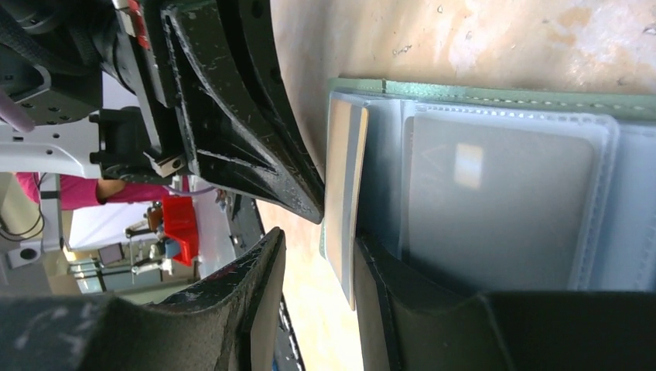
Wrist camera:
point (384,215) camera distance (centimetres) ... 14
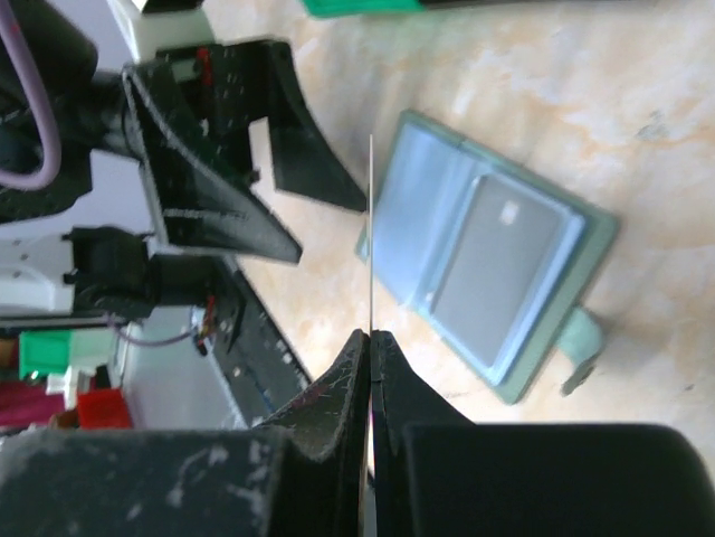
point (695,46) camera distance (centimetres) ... 17
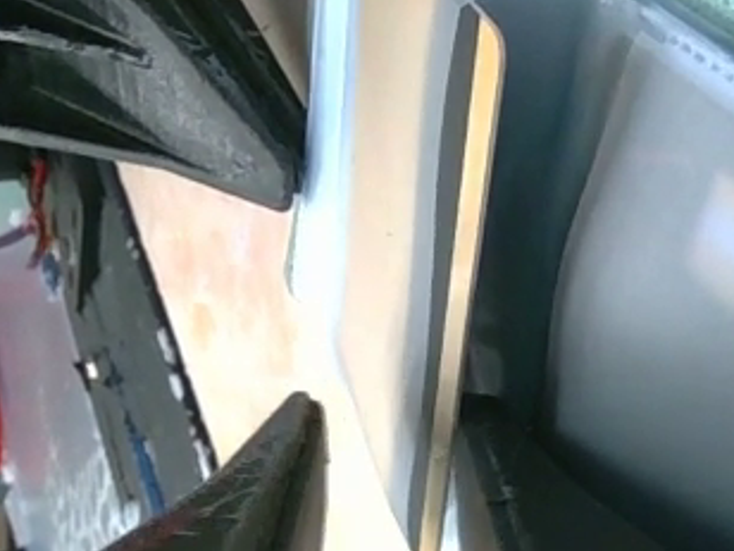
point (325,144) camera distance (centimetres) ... 18
